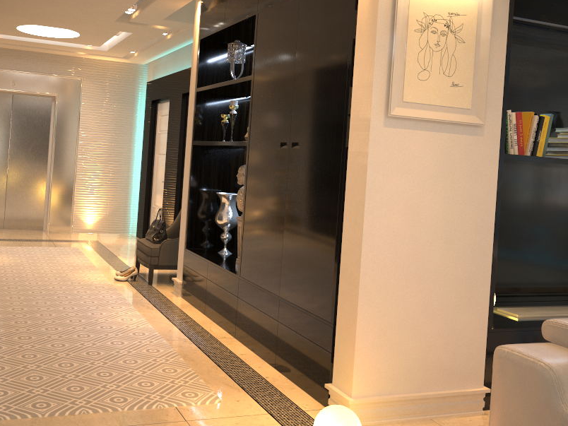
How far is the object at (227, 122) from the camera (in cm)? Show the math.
Opposite edges: (232, 100), (224, 141)
Physical span ≈ 35.6 cm
Span in pixels = √((232 − 224)² + (141 − 100)²) = 42 px
Focal length ≈ 630 px
Depth = focal length × physical span ÷ span in pixels = 630 × 35.6 ÷ 42 = 534.0 cm
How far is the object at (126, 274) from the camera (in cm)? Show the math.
Opposite edges: (114, 279), (138, 271)
Physical span ≈ 24.7 cm
Span in pixels = √((138 − 114)² + (279 − 271)²) = 25 px
Depth = focal length × physical span ÷ span in pixels = 630 × 24.7 ÷ 25 = 622.4 cm
